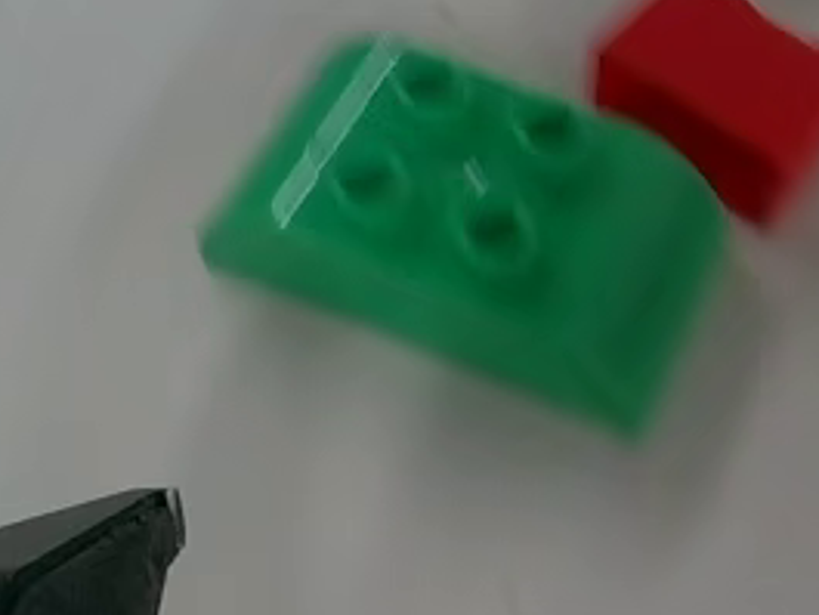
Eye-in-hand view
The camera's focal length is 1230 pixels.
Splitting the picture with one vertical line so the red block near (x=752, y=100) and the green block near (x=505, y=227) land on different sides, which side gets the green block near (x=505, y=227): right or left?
left
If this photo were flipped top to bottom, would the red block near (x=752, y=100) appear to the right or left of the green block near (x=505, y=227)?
right
